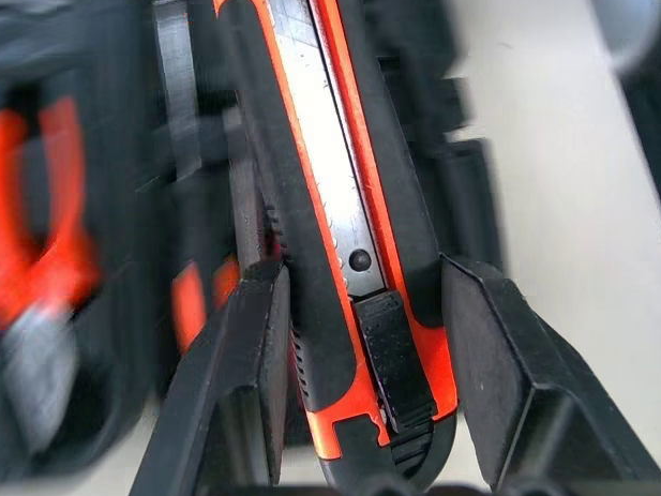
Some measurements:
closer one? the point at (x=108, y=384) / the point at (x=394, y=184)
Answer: point at (x=394, y=184)
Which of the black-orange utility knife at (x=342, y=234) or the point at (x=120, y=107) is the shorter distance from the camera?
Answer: black-orange utility knife at (x=342, y=234)
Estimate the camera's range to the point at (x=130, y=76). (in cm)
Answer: 17.3
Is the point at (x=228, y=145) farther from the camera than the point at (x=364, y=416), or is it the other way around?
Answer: point at (x=228, y=145)
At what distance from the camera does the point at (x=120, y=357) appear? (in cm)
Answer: 14.6
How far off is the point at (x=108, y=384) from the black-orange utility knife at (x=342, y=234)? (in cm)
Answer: 10.2
